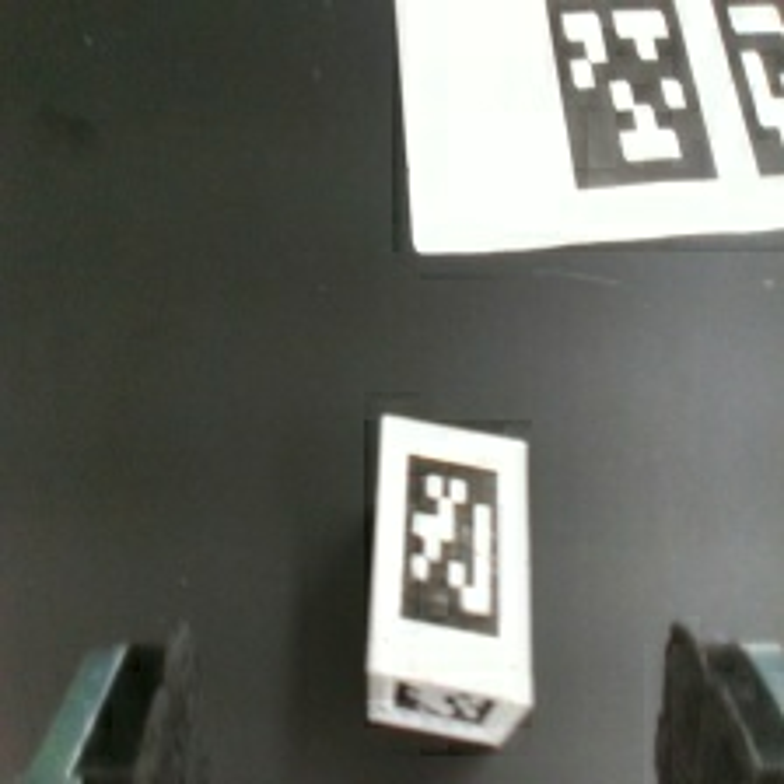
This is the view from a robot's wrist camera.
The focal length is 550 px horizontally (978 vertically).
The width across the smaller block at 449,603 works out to 0.03 meters.
